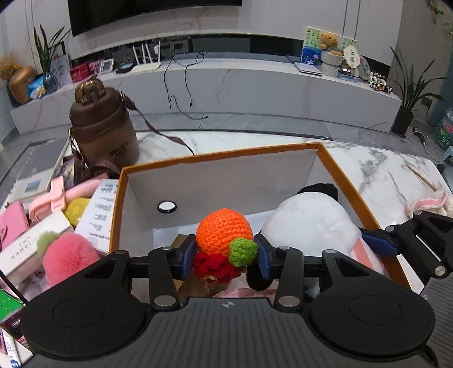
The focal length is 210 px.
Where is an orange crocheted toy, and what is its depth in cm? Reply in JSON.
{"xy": [227, 247], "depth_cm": 12.9}
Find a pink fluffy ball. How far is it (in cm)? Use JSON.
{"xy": [71, 253], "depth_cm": 17.8}
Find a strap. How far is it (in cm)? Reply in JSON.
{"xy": [129, 104], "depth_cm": 30.2}
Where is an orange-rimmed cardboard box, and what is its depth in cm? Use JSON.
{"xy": [249, 182], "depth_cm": 23.8}
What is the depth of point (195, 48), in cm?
118.8
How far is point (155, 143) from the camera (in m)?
0.399
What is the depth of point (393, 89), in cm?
115.3
